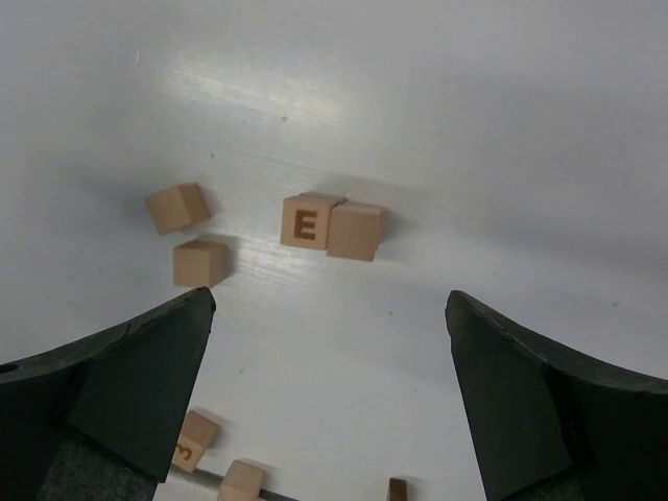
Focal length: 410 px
Would the tan cube seen at (x=198, y=430) appear on the right or left if this photo were shown unmirrored?
left
If the image were mistakenly rotated 180 degrees, which side of centre would the tan cube seen at (x=198, y=430) land on, right or left?
right
To keep clear of the plain tan wood block seen at (x=177, y=208), which way should the gripper head, right or left, from the camera's view?
right
